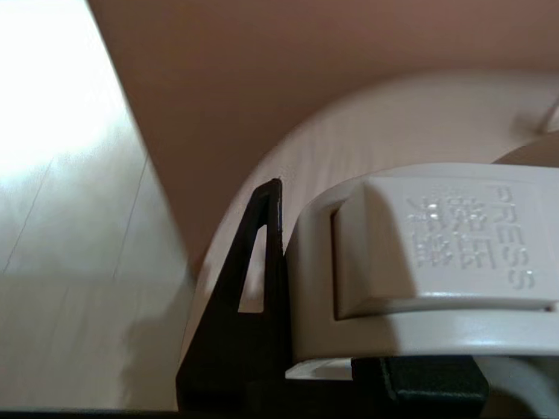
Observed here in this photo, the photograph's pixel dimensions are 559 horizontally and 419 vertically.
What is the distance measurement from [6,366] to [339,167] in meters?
1.119

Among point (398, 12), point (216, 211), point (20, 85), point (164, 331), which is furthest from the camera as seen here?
point (20, 85)

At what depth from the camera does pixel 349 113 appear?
0.460m

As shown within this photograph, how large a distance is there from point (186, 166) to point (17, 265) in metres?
0.874

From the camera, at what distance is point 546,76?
454mm

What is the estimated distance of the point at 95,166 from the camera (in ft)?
4.603

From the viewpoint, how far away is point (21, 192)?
4.356ft

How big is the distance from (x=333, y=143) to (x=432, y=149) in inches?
4.27

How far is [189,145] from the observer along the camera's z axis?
604 millimetres

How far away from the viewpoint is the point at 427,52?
0.433m

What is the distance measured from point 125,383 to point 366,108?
0.962 meters

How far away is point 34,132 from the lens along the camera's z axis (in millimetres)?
1468

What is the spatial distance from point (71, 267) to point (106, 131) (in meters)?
0.565

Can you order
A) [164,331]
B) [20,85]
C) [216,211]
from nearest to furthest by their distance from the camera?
[216,211] < [164,331] < [20,85]

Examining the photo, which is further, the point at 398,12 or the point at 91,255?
the point at 91,255

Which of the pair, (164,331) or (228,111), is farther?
(164,331)

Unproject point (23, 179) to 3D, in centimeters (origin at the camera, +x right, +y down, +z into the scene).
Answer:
(-89.6, -10.6, 135.8)

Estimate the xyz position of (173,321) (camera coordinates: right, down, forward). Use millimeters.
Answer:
(-307, 322, 1123)

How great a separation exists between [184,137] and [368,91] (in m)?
0.278

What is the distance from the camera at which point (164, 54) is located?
0.448m

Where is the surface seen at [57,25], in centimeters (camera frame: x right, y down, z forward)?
(-102.4, -85.1, 179.4)

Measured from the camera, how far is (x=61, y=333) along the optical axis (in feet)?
3.567

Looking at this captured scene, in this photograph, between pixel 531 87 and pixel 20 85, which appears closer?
pixel 531 87
